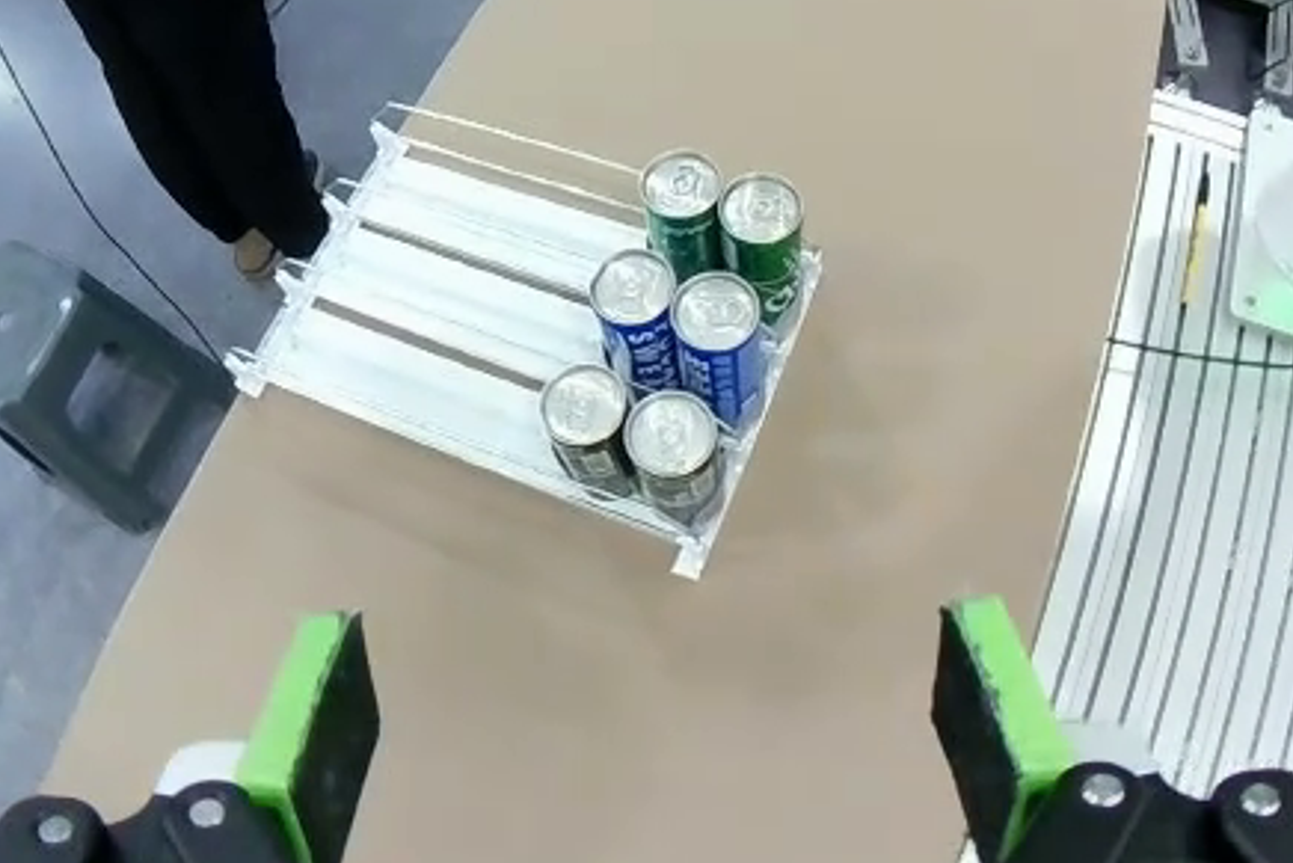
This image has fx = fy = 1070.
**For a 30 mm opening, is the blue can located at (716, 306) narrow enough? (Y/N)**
N

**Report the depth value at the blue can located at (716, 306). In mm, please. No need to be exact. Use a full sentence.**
The camera is 615 mm from the blue can located at (716, 306).

